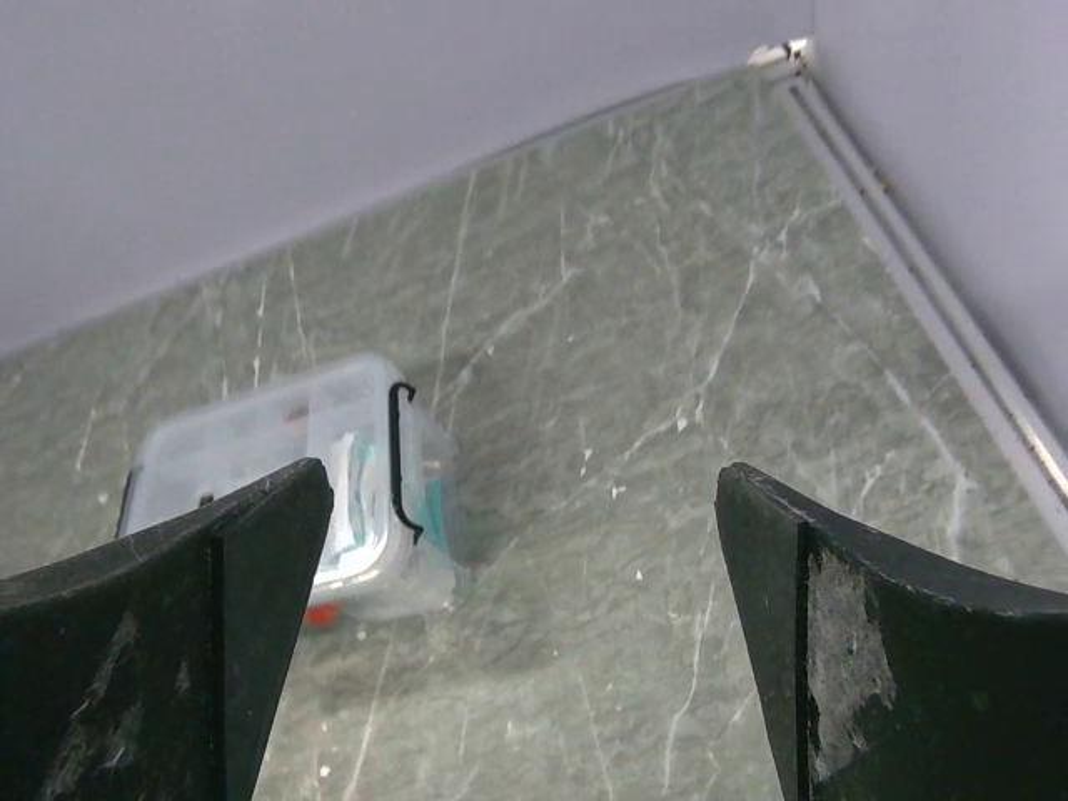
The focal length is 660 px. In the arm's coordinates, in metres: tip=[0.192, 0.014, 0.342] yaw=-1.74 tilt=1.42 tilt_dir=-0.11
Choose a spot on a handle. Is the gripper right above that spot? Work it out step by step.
Handle: at (397, 387)
Where the gripper would land: (704, 670)
Offset right in the image ≈ -0.174 m
Offset up in the image ≈ 0.172 m
Image right, in the arm's axes = (cos(yaw), sin(yaw)) = (cos(-1.74), sin(-1.74)) = (-0.168, -0.986)
Image up, in the arm's axes = (-sin(yaw), cos(yaw)) = (0.986, -0.168)
Move = offset right × image right + offset up × image up = -0.174 × (-0.168, -0.986) + 0.172 × (0.986, -0.168) = (0.199, 0.143) m
New position = tip + move = (0.192, 0.014) + (0.199, 0.143) = (0.391, 0.157) m
Distance to move = √(0.199² + 0.143²) = 0.245 m
Lined up (within 0.02 m)? 0.245 ≥ 0.02, so no
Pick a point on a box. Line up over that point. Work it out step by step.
Box: at (351, 416)
Where the gripper would land: (704, 670)
Offset right in the image ≈ -0.210 m
Offset up in the image ≈ 0.157 m
Image right, in the arm's axes = (cos(yaw), sin(yaw)) = (cos(-1.74), sin(-1.74)) = (-0.168, -0.986)
Image up, in the arm's axes = (-sin(yaw), cos(yaw)) = (0.986, -0.168)
Move = offset right × image right + offset up × image up = -0.210 × (-0.168, -0.986) + 0.157 × (0.986, -0.168) = (0.190, 0.181) m
New position = tip + move = (0.192, 0.014) + (0.190, 0.181) = (0.382, 0.195) m
Distance to move = √(0.190² + 0.181²) = 0.262 m
Lined up before moving (within 0.02 m)? 0.262 ≥ 0.02, so no
